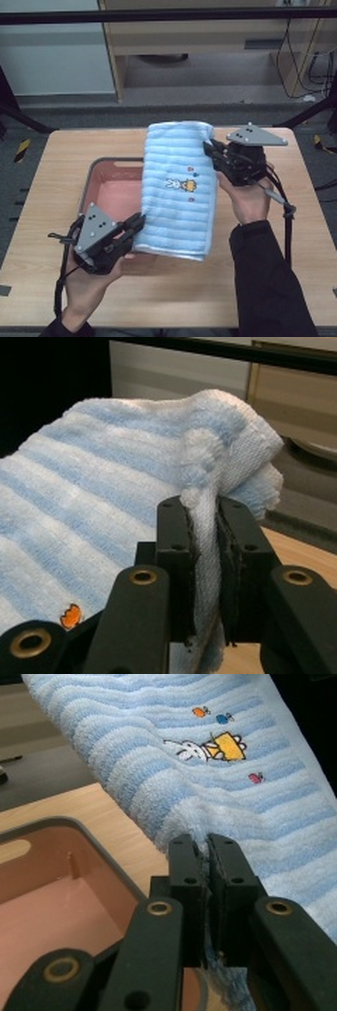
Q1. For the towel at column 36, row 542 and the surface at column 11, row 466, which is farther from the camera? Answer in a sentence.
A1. Comparing how far the towel at column 36, row 542 and the surface at column 11, row 466 are from the camera, the farther is the surface at column 11, row 466.

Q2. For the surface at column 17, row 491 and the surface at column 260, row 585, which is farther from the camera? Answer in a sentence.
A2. Comparing how far the surface at column 17, row 491 and the surface at column 260, row 585 are from the camera, the farther is the surface at column 17, row 491.

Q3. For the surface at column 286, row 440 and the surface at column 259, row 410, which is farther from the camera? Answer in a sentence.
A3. Comparing how far the surface at column 286, row 440 and the surface at column 259, row 410 are from the camera, the farther is the surface at column 286, row 440.

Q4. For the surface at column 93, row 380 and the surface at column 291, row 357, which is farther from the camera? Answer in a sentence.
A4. Comparing how far the surface at column 93, row 380 and the surface at column 291, row 357 are from the camera, the farther is the surface at column 93, row 380.

